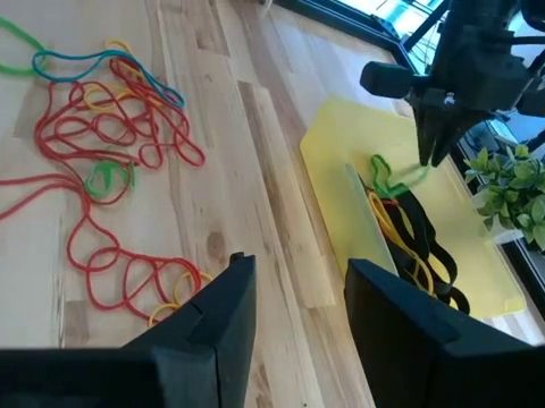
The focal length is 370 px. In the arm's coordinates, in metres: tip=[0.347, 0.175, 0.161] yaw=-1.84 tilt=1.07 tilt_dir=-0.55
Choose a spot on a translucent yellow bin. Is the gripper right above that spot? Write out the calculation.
Translucent yellow bin: at (355, 130)
Where the gripper would land: (165, 377)
Error right in the picture ≈ 0.180 m
Error up in the picture ≈ 0.295 m
Picture right, in the arm's axes = (cos(yaw), sin(yaw)) = (cos(-1.84), sin(-1.84)) = (-0.266, -0.964)
Picture up, in the arm's axes = (-sin(yaw), cos(yaw)) = (0.964, -0.266)
Move = error right * picture right + error up * picture up = 0.180 * (-0.266, -0.964) + 0.295 * (0.964, -0.266) = (0.236, -0.252) m
Target = tip + move = (0.347, 0.175) + (0.236, -0.252) = (0.583, -0.077) m
Distance to move = sqrt(0.236^2 + (-0.252)^2) = 0.345 m
Lined up (within 0.02 m)? 0.345 >= 0.02, so no
